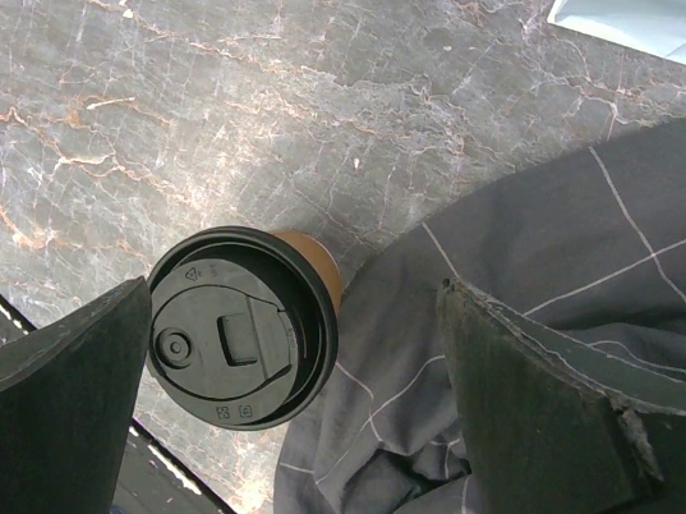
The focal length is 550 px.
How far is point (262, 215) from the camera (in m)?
0.32
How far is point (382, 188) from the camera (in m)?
0.30
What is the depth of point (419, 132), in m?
0.29
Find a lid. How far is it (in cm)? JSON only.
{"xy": [243, 315], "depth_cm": 22.3}
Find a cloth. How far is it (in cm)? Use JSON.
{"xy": [657, 244], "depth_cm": 26.2}
